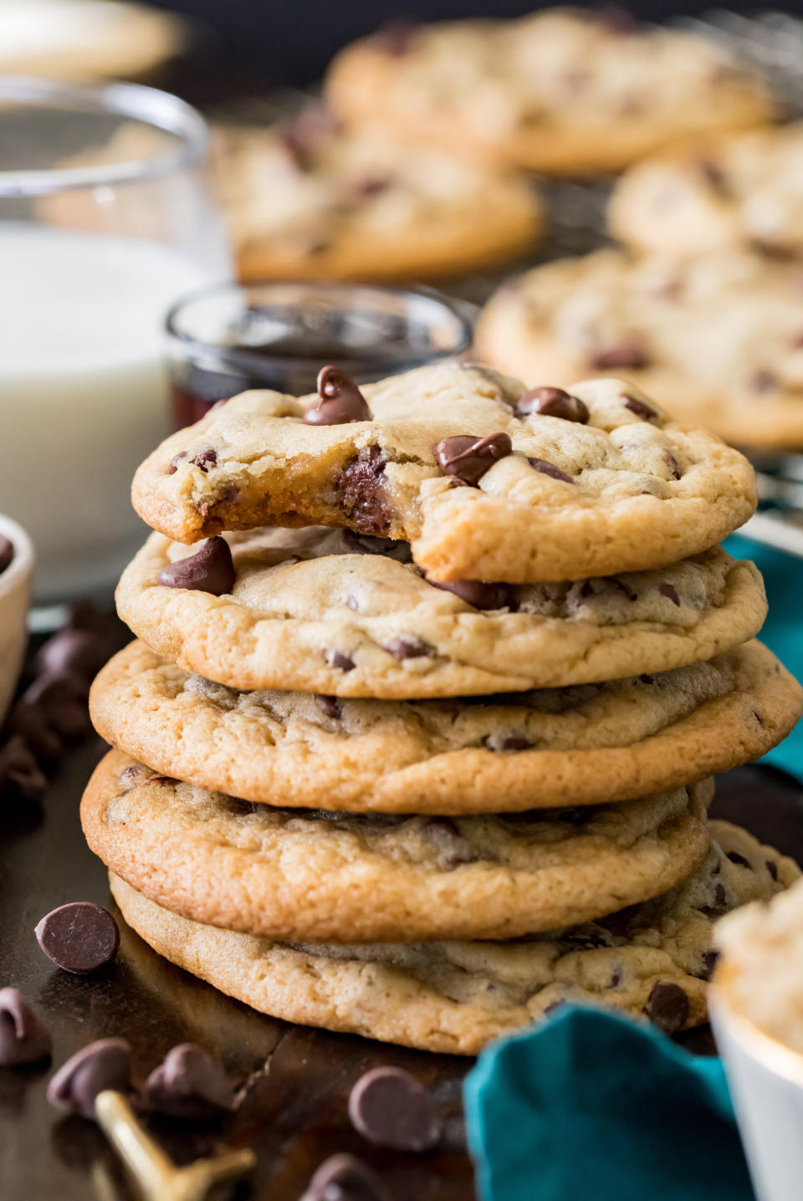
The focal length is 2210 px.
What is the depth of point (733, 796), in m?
0.308
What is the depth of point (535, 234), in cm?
51.0
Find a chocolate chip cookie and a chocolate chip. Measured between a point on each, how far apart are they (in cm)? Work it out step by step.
Chocolate chip cookie: pixel (450, 738), depth ≈ 25.9 cm
Chocolate chip: pixel (394, 1111), depth ≈ 24.7 cm
Gap across the image ≈ 4.1 cm
Depth gap = 25.9 - 24.7 = 1.2 cm
Distance = sqrt(gap across the image^2 + depth gap^2) = sqrt(4.1^2 + 1.2^2) = 4.3 cm
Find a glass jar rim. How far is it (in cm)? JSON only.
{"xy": [314, 285], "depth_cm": 35.9}
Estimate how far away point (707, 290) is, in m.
0.436
